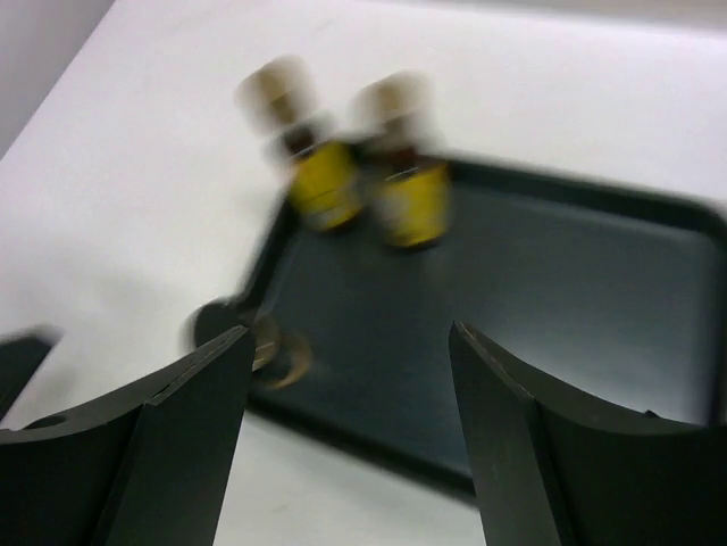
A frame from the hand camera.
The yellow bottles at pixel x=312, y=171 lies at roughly 30 cm from the camera.
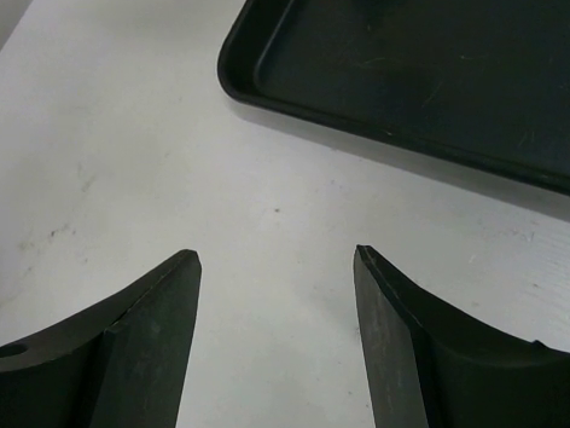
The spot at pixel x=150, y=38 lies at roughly 41 cm from the camera.
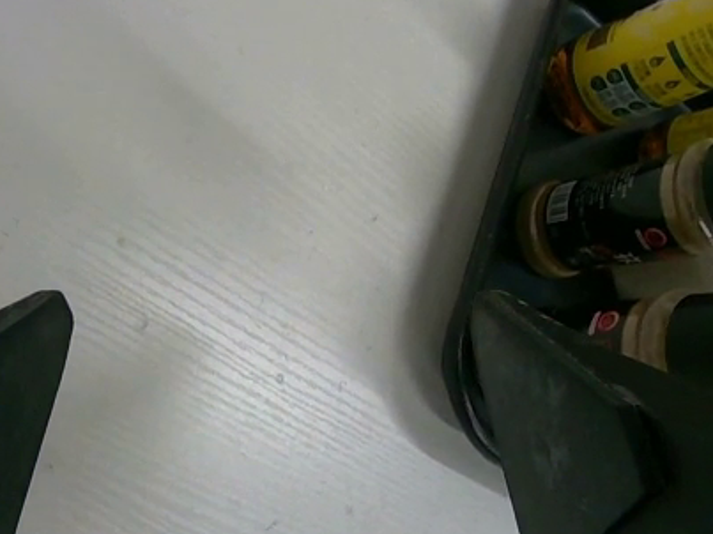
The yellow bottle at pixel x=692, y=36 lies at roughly 26 cm from the camera.
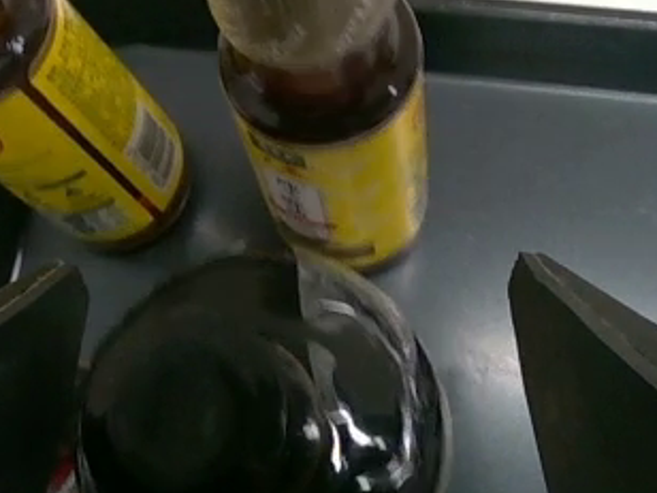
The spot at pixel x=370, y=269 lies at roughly 24 cm from the camera.
